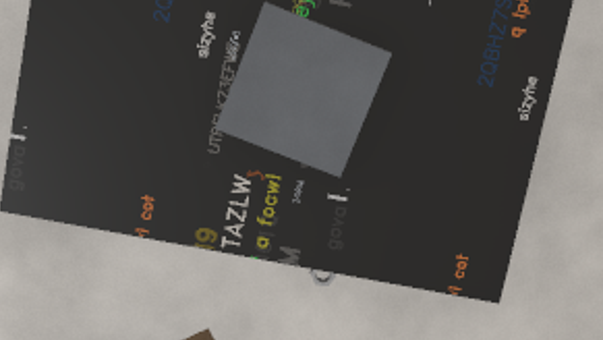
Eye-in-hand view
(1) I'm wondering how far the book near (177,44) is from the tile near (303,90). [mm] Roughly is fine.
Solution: 53 mm.
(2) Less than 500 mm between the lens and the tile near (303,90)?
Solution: Yes.
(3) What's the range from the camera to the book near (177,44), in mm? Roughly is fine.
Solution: 371 mm.
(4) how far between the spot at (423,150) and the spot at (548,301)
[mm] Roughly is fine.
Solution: 95 mm.
